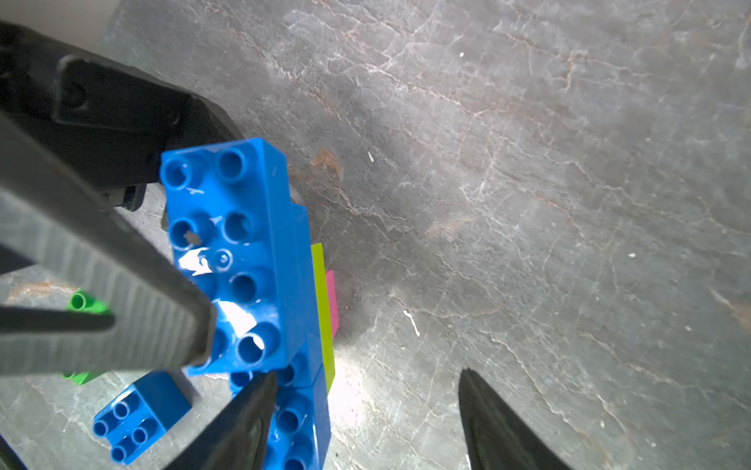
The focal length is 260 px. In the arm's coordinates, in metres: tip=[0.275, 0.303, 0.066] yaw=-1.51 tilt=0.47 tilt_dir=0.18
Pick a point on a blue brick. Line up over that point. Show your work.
Blue brick: pixel (139, 416)
Going straight down, the gripper lands at: (375, 328)
Offset right in the picture ≈ -0.131 m
Offset up in the picture ≈ -0.044 m
Picture right, in the arm's axes = (cos(yaw), sin(yaw)) = (cos(-1.51), sin(-1.51)) = (0.061, -0.998)
Picture up, in the arm's axes = (-sin(yaw), cos(yaw)) = (0.998, 0.061)
Move = offset right × picture right + offset up × picture up = -0.131 × (0.061, -0.998) + (-0.044) × (0.998, 0.061) = (-0.052, 0.128) m
Goal = tip + move = (0.275, 0.303) + (-0.052, 0.128) = (0.223, 0.431) m
Length of the move = √((-0.052)² + 0.128²) = 0.138 m
Lined up before the move (within 0.02 m)? 0.138 ≥ 0.02, so no
